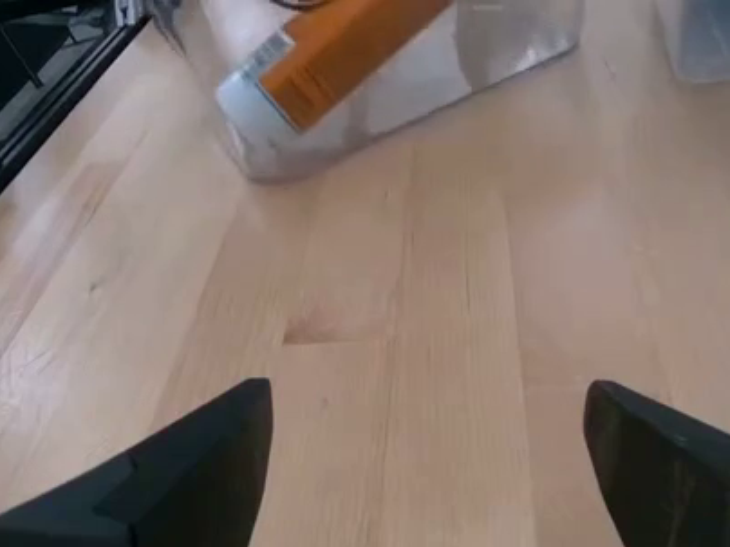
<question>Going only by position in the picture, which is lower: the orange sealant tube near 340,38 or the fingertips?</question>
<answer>The fingertips</answer>
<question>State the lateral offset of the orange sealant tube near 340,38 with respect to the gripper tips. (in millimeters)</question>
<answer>Left 26 millimeters</answer>
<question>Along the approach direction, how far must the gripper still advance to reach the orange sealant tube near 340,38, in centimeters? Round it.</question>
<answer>About 22 centimeters</answer>
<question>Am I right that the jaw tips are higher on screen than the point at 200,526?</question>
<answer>Yes</answer>
